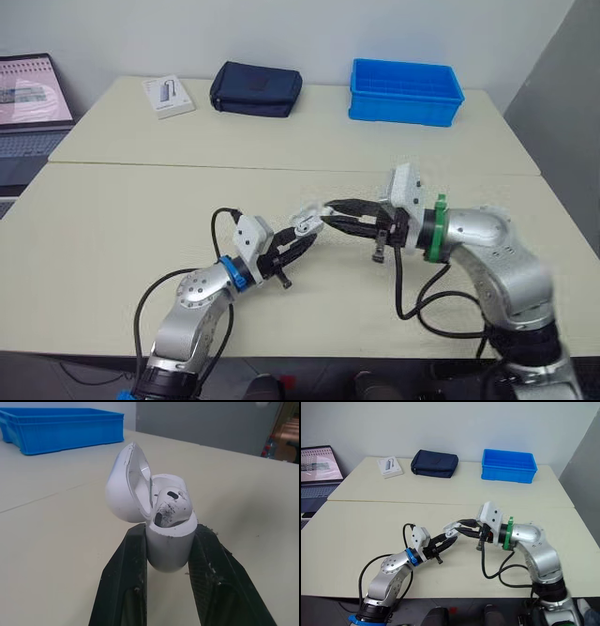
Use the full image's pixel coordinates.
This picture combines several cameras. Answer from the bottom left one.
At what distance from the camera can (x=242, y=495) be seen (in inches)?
11.74

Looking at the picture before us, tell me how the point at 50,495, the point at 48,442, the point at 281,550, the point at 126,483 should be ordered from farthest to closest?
the point at 48,442
the point at 50,495
the point at 281,550
the point at 126,483

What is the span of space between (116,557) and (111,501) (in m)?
0.020

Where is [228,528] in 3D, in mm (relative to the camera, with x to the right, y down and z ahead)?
(93, 17, 221)

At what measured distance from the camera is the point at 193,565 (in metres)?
0.075

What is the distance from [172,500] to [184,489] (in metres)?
0.013

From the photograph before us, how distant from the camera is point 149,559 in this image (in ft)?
0.266

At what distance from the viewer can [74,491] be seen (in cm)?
28.5

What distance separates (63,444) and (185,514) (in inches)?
18.86

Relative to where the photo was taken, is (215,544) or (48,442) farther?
(48,442)

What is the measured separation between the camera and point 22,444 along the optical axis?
1.321 feet

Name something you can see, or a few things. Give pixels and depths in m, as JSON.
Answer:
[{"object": "lid", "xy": [123, 486], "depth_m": 0.067}, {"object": "white earbud case", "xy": [170, 545], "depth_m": 0.070}]

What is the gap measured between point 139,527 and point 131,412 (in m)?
0.891

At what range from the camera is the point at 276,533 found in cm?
21.9

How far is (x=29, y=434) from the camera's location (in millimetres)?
398

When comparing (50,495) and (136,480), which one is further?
(50,495)

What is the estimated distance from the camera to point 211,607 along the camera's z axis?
0.208 feet

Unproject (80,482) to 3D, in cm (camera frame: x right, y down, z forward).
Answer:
(-11.3, -5.2, 31.3)
